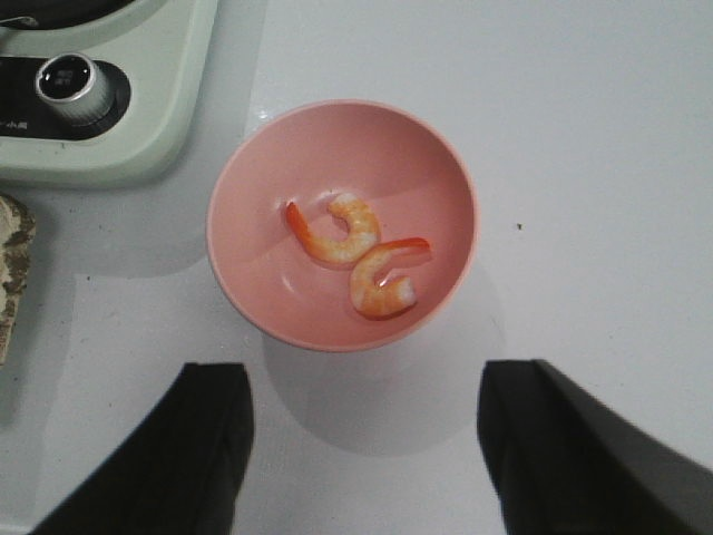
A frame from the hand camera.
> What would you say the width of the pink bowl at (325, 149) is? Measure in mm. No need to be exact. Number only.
132
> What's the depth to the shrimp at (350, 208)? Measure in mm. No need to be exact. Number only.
321
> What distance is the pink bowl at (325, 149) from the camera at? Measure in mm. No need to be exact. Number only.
309
